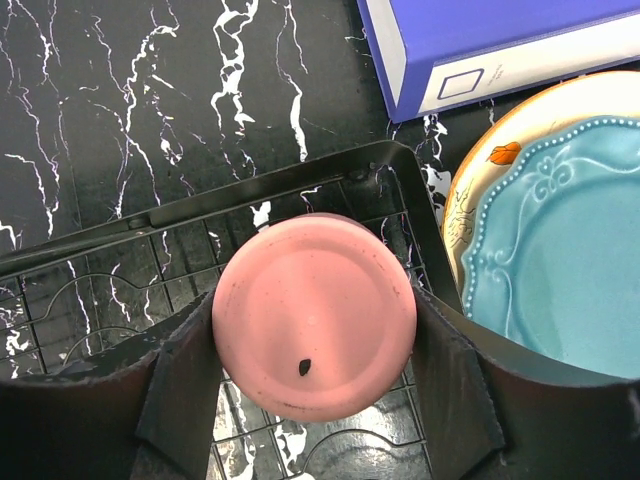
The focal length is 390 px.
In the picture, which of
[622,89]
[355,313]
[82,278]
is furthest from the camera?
[82,278]

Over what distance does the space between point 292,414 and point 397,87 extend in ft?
0.607

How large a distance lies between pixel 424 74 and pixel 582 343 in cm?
18.3

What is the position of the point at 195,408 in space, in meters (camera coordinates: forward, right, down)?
(0.100, -0.033, 0.042)

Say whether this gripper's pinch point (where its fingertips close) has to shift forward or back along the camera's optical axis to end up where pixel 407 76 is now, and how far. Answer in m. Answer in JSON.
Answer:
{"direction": "forward", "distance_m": 0.058}

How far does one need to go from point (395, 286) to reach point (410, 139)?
18.1 cm

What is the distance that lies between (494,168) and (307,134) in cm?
12.3

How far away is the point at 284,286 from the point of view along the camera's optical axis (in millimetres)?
114

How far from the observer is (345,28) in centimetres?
27.0

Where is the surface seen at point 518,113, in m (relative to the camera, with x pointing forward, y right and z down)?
(0.231, 0.116, -0.078)

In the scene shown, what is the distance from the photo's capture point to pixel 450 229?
0.233 metres

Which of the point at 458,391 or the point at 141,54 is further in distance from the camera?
the point at 141,54

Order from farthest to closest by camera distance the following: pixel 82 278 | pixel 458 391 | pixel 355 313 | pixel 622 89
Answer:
pixel 82 278 → pixel 622 89 → pixel 355 313 → pixel 458 391

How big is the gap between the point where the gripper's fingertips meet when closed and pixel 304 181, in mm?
104

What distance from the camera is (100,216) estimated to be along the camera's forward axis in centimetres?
27.0

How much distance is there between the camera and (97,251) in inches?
10.62

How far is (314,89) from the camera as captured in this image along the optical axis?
0.886 feet

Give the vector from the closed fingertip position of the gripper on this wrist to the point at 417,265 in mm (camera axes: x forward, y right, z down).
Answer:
(118, 66, -5)

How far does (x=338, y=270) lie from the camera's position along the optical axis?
114mm

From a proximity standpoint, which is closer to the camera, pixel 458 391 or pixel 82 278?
pixel 458 391

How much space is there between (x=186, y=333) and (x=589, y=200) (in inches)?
9.67

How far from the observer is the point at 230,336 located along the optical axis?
115 millimetres

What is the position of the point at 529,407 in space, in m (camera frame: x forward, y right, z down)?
(0.059, 0.031, 0.025)

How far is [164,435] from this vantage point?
81 mm

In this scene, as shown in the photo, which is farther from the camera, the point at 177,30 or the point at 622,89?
the point at 177,30

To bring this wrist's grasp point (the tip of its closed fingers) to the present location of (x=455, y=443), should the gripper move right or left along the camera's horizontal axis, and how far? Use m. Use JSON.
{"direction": "right", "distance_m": 0.033}

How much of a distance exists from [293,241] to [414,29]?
14.7 cm
